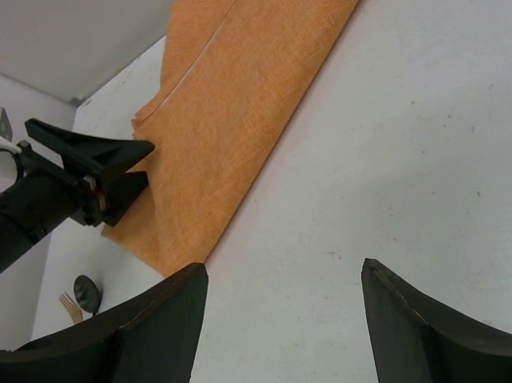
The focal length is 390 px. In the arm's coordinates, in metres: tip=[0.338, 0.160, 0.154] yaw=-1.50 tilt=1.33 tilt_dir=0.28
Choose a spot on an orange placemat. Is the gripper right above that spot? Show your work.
Orange placemat: at (249, 45)
Going straight down, the gripper lands at: (421, 308)
Offset right in the image ≈ -0.138 m
Offset up in the image ≈ 0.283 m
Image right, in the arm's axes = (cos(yaw), sin(yaw)) = (cos(-1.50), sin(-1.50)) = (0.071, -0.997)
Image up, in the arm's axes = (-sin(yaw), cos(yaw)) = (0.997, 0.071)
Move = offset right × image right + offset up × image up = -0.138 × (0.071, -0.997) + 0.283 × (0.997, 0.071) = (0.272, 0.158) m
Target = tip + move = (0.338, 0.160) + (0.272, 0.158) = (0.610, 0.318) m
Length of the move = √(0.272² + 0.158²) = 0.315 m
Lined up (within 0.02 m)? 0.315 ≥ 0.02, so no
